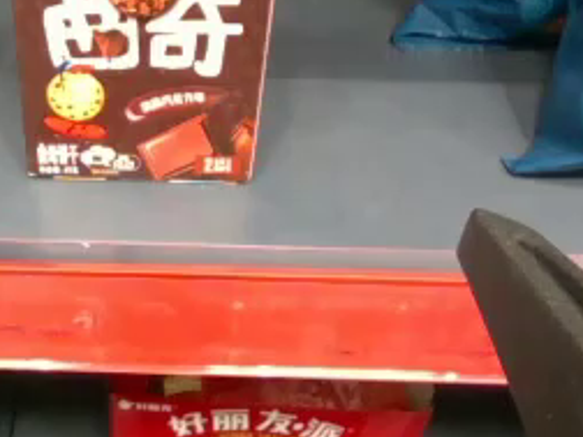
### Could you check if the spot at pixel x=15, y=209 is closer to the camera than 20 centimetres? Write 1 for yes and 0 for no.
0

### For this image, is the brown cookie box at pixel x=146, y=1 less than 13 centimetres away from the camera? Write 1 for yes and 0 for no.
0

### Along the viewing direction, how far away is the spot at pixel x=232, y=169? Roughly is fine. Don't use digits.
thirty centimetres

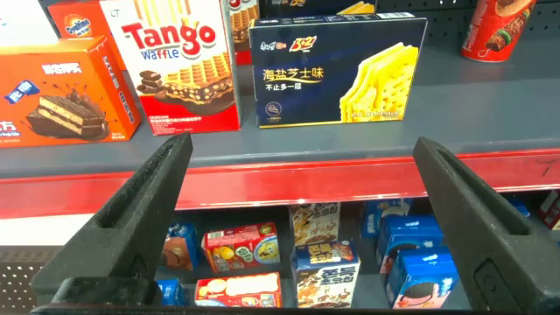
### Could you check if the navy cracker box at pixel x=338, y=70 is closer to the camera than 10 centimetres? Write 1 for yes and 0 for no.
0

### For this image, is the spot at pixel x=441, y=24 less than 110 centimetres away from the camera? Write 1 for yes and 0 for no.
1

### Along the viewing direction, how far away is the spot at pixel x=187, y=19? Roughly is fine. Don't use digits.
twenty-three centimetres

